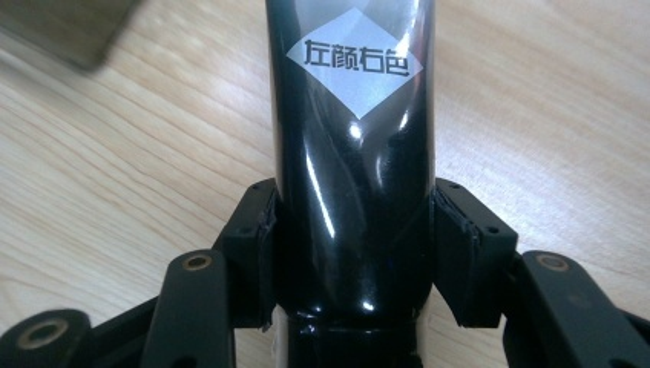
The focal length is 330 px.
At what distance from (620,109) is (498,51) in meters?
0.054

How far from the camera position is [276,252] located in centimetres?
8.1

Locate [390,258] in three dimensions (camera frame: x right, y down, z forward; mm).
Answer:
(15, 17, 74)

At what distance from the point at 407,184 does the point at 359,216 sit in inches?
0.54

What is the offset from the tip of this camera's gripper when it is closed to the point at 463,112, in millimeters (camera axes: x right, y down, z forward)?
(51, -37, 31)

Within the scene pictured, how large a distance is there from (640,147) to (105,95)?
0.238m

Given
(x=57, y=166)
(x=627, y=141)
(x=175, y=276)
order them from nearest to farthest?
(x=175, y=276), (x=627, y=141), (x=57, y=166)

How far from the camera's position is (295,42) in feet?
0.246

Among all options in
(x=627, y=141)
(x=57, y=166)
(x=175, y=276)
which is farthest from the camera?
(x=57, y=166)

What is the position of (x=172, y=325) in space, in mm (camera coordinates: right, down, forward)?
(-23, 22, 51)

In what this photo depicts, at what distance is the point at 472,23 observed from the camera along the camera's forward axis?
0.148 m

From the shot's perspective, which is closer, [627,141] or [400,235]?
[400,235]

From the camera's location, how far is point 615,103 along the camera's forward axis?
0.138 metres

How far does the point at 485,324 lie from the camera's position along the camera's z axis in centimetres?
7.3

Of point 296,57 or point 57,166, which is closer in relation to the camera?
point 296,57

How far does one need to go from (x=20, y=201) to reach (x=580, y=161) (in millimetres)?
252

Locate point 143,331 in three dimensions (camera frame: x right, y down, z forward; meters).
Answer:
(-0.034, 0.028, 0.062)

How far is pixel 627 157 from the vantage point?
0.135 metres

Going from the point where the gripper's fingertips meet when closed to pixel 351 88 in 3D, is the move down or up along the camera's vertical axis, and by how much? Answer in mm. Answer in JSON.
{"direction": "up", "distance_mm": 28}

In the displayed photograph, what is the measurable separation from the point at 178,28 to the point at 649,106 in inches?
8.29

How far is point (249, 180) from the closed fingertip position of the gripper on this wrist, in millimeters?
56

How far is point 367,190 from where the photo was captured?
0.245 ft

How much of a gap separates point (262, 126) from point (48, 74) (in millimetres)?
115

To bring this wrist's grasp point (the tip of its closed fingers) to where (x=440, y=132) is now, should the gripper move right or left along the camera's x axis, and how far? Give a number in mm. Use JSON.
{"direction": "right", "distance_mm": 41}

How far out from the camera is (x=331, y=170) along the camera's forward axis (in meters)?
0.074

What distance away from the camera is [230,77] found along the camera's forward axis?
15.6 centimetres
